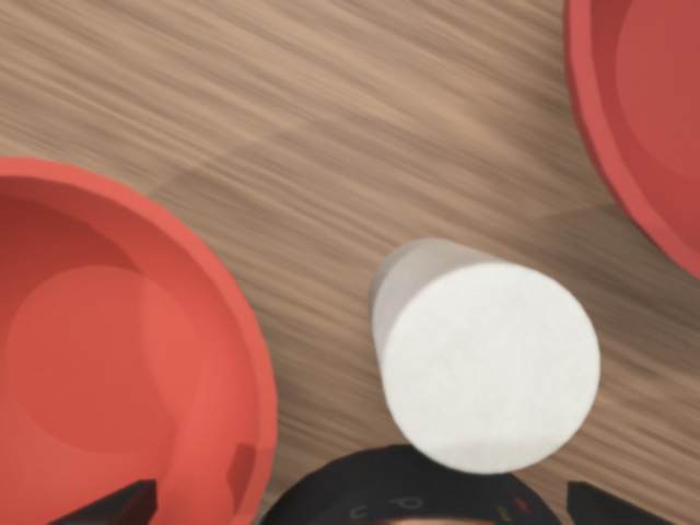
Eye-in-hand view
Query: How much lateral travel brings the tool tip in line with the cylinder at (480,356) in centimetres? Digits only. Use signs: + is right.
Result: 1.6
Query: From fingertips to the spot at pixel (343,72), what's the distance in centimetres? Digits only.
Result: 8.6
Query: How far off is the bowl at (123,357) from the hand's fingertips in centimetres? Digits only.
Result: 6.1
